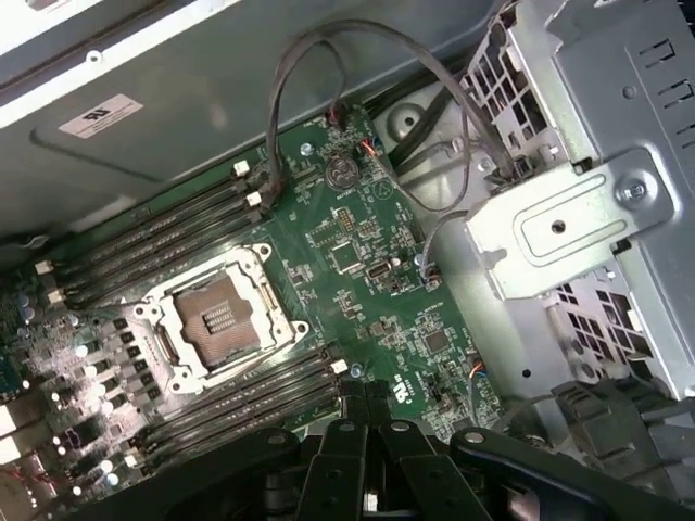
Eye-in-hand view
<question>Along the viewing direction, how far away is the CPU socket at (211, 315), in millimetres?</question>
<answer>281 mm</answer>
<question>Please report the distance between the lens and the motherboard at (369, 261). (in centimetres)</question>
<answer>27.5 cm</answer>
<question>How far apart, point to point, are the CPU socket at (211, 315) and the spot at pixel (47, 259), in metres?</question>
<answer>0.110 m</answer>
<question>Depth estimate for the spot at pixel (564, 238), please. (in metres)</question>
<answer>0.189 m</answer>
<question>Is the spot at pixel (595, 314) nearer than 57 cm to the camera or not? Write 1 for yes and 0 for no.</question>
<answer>1</answer>
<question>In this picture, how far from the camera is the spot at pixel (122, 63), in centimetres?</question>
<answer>13.1 cm</answer>
